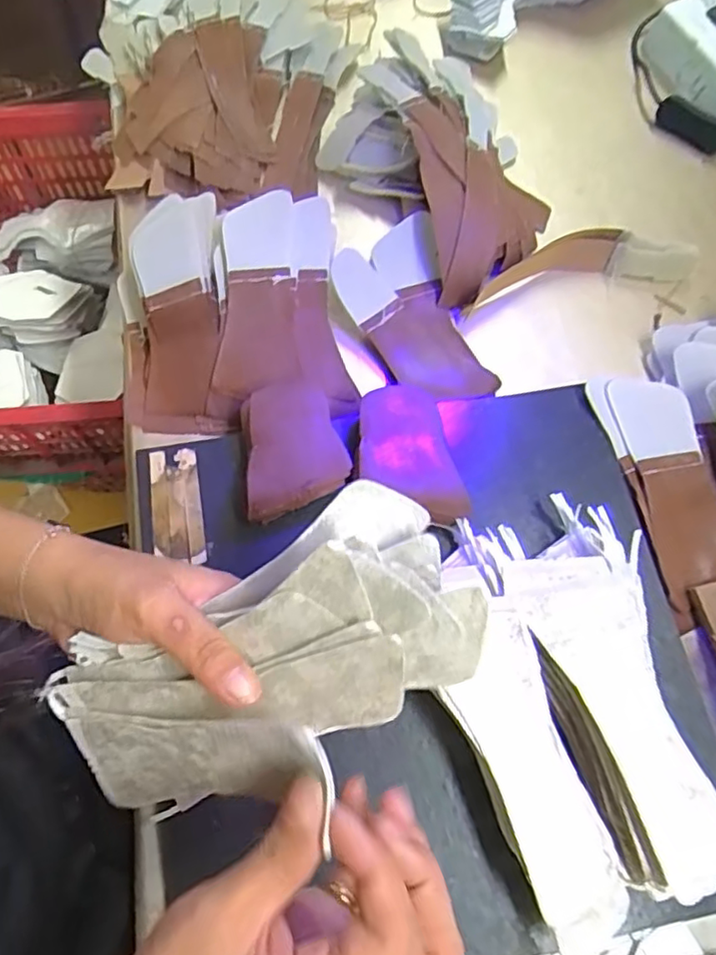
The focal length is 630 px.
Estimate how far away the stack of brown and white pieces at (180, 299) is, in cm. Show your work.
Edge pixels: (166, 197), (177, 433)
True size ≈ 16.7 cm
Size in pixels = √((177 − 166)² + (433 − 197)²) = 236 px
Distance from the camera = focal length × true size ÷ size in pixels = 630 × 16.7 ÷ 236 = 44.6 cm
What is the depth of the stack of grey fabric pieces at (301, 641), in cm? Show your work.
Edge pixels: (103, 796), (482, 588)
True size ≈ 18.8 cm
Size in pixels = √((482 − 103)² + (796 − 588)²) = 432 px
Distance from the camera = focal length × true size ÷ size in pixels = 630 × 18.8 ÷ 432 = 27.4 cm
